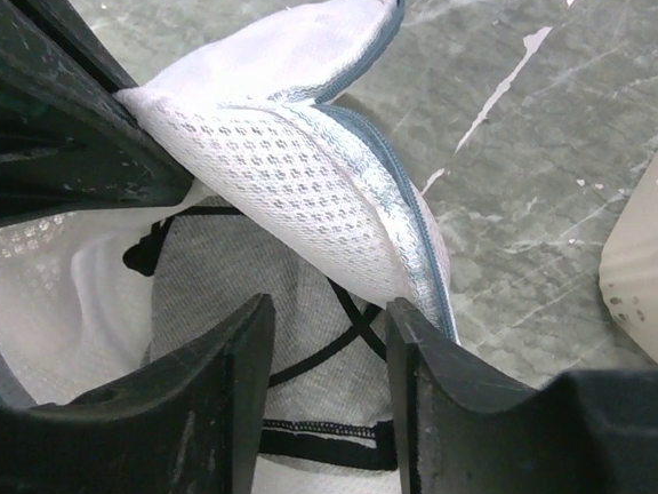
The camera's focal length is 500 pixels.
Q: Of the two, the point at x=619, y=5 and the point at x=72, y=103, which is closest to the camera?
1. the point at x=72, y=103
2. the point at x=619, y=5
A: 1. the point at x=72, y=103
Q: What distance is the point at x=542, y=79 from the camera at?
1. 20 centimeters
2. 29 centimeters
3. 14 centimeters
A: 2. 29 centimeters
Q: Q: distance between the point at x=61, y=183 and the point at x=412, y=98?
1. 214 centimeters
2. 47 centimeters
3. 100 centimeters
4. 22 centimeters
A: 4. 22 centimeters
